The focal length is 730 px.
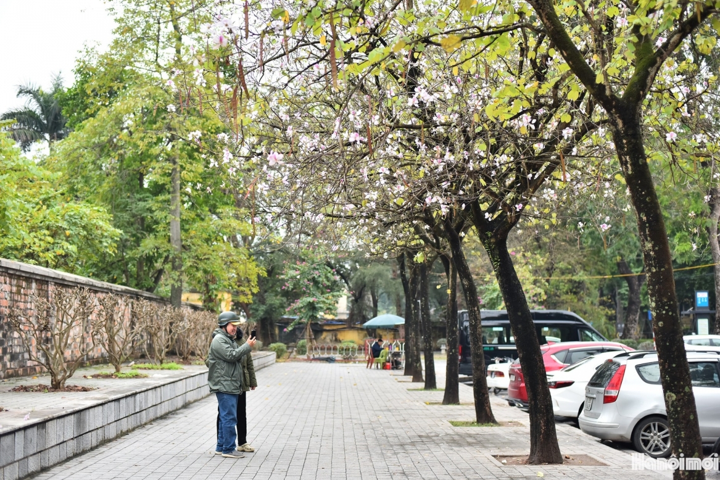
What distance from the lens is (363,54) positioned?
401 inches

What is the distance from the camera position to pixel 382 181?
11125mm

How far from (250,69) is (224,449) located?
4.90m

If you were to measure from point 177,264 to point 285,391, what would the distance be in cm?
845

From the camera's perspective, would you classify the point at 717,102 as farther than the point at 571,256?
No

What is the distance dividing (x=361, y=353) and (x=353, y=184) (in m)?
39.5

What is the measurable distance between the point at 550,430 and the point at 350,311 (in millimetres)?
51942

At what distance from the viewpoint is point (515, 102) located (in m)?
7.65

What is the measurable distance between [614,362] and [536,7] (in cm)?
673

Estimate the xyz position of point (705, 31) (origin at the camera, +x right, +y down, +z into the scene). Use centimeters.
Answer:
(459, -277, 972)

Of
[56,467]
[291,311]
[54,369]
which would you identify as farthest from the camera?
[291,311]

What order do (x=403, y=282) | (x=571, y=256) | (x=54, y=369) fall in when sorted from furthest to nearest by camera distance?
1. (x=571, y=256)
2. (x=403, y=282)
3. (x=54, y=369)

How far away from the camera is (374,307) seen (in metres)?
59.5

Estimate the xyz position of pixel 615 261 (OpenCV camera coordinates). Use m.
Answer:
(15.11, 1.30, 43.32)

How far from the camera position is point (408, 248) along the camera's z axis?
66.7ft

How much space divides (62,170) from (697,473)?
28253mm

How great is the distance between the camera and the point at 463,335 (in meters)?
25.1

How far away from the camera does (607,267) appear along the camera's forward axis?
43.5 meters

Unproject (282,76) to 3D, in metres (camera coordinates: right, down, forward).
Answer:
(-1.12, -2.36, 10.61)

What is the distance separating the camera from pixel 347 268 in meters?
57.4

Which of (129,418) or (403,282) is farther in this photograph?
(403,282)

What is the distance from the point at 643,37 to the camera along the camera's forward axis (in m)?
6.63

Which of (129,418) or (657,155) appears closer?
(657,155)
